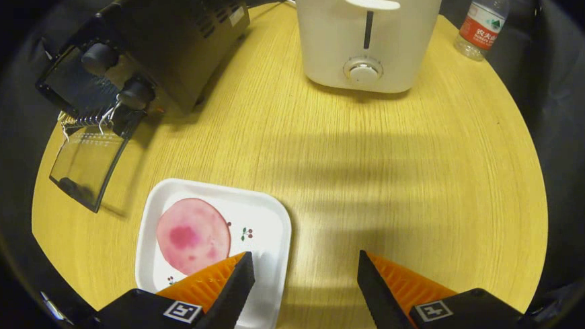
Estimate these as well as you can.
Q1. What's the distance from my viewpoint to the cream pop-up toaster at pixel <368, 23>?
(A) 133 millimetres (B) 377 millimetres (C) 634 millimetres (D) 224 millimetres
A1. A

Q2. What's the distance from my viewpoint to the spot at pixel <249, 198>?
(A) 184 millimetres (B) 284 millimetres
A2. A

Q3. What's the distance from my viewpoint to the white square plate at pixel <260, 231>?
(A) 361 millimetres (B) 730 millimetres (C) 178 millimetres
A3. C

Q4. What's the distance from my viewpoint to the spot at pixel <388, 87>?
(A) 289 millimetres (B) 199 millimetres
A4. B

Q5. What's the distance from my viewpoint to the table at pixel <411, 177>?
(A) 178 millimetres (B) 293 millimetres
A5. A

